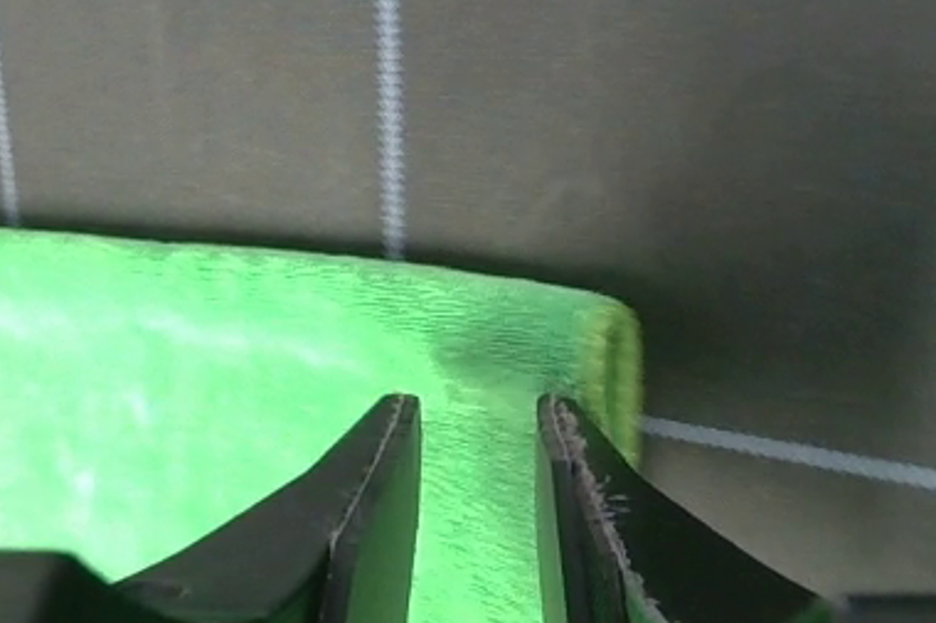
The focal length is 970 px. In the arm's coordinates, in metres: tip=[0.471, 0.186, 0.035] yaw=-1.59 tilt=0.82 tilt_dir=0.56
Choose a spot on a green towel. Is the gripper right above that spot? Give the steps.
Green towel: at (89, 397)
Spot straight below the gripper: (495, 408)
Gap right in the image ≈ -0.102 m
Gap up in the image ≈ -0.016 m
Image right, in the arm's axes = (cos(yaw), sin(yaw)) = (cos(-1.59), sin(-1.59)) = (-0.019, -1.000)
Image up, in the arm's axes = (-sin(yaw), cos(yaw)) = (1.000, -0.019)
Move = gap right × image right + gap up × image up = -0.102 × (-0.019, -1.000) + (-0.016) × (1.000, -0.019) = (-0.014, 0.102) m
Goal = tip + move = (0.471, 0.186) + (-0.014, 0.102) = (0.457, 0.288) m
Length of the move = √((-0.014)² + 0.102²) = 0.103 m
Lined up (within 0.02 m)? 0.103 ≥ 0.02, so no
